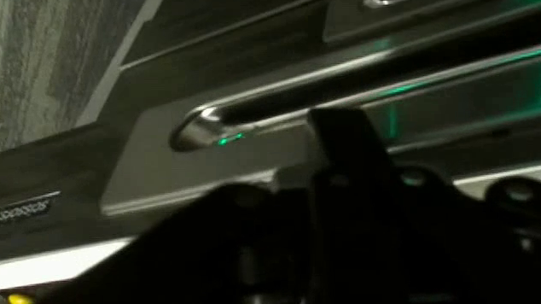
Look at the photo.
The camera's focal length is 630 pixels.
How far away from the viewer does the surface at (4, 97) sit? roughly 1.662 metres
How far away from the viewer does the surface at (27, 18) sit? roughly 1.459 metres
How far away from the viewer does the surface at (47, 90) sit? roughly 1.615 metres
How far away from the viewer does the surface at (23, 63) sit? roughly 1.563 metres
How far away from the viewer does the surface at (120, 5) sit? roughly 1.380 metres
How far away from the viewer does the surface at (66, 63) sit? roughly 1.535 metres
